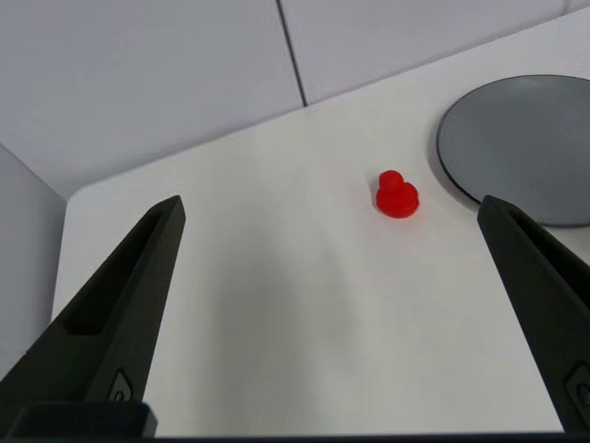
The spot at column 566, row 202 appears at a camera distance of 38.9 centimetres.
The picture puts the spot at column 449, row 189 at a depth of 44.0 centimetres.
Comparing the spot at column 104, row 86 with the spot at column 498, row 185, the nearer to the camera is the spot at column 498, row 185.
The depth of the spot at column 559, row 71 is 50.4 centimetres.
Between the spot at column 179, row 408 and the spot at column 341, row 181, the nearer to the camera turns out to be the spot at column 179, row 408.
